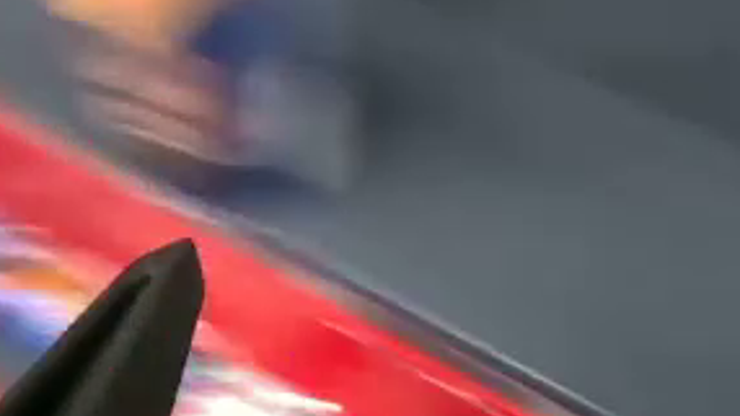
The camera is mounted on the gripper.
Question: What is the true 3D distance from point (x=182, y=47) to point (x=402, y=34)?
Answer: 15.6 cm

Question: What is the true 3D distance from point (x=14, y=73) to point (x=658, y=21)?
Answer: 25.8 cm

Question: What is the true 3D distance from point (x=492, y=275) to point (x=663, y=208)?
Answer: 7.3 cm

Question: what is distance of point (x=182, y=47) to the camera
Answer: 21.3 cm

